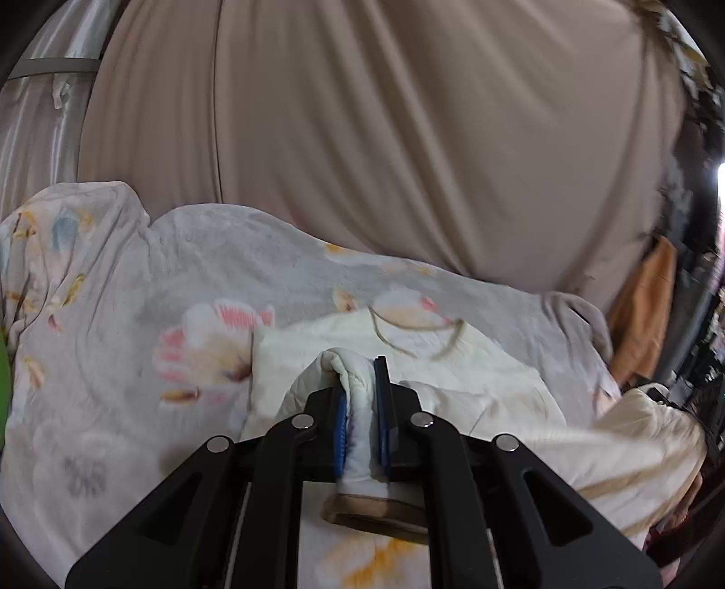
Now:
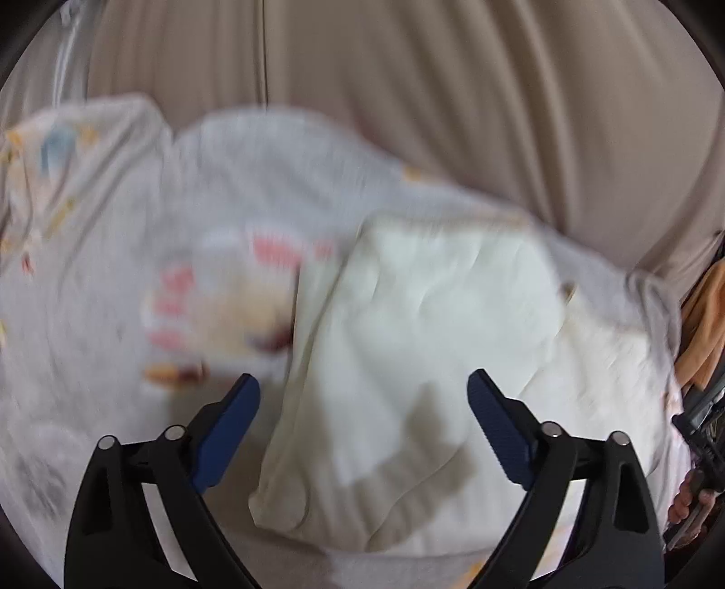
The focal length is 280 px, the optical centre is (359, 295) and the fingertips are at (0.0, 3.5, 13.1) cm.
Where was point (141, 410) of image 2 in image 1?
[161, 420]
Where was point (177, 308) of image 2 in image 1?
[177, 356]
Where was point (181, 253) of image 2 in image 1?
[173, 320]
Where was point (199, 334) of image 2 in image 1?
[193, 372]
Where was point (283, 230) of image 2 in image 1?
[239, 303]
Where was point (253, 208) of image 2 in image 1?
[218, 287]
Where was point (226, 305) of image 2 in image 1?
[208, 354]
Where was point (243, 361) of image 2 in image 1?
[221, 387]
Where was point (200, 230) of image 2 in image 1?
[184, 303]
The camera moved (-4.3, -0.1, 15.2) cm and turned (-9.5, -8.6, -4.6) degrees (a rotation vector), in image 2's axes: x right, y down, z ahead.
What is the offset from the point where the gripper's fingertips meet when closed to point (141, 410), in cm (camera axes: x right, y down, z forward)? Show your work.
Match in image 1: (161, 420)
Lens distortion: too large to triangulate
Depth ≈ 14.1 cm
Right of the camera ≈ -15.5 cm
Down from the camera ≈ 8.2 cm
Offset = (right, down, depth) - fingertips = (-15.5, 8.2, 14.1) - (0.0, 3.5, 13.1) = (-15.5, 4.7, 1.0) cm
Between the fingers? no
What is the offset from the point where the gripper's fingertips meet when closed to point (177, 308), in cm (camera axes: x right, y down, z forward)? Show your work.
Match in image 1: (177, 356)
Lens distortion: too large to triangulate
Depth ≈ 20.8 cm
Right of the camera ≈ -16.0 cm
Down from the camera ≈ 1.1 cm
Offset = (right, down, depth) - fingertips = (-16.0, 1.1, 20.8) - (0.0, 3.5, 13.1) = (-16.0, -2.4, 7.7) cm
Between the fingers? no
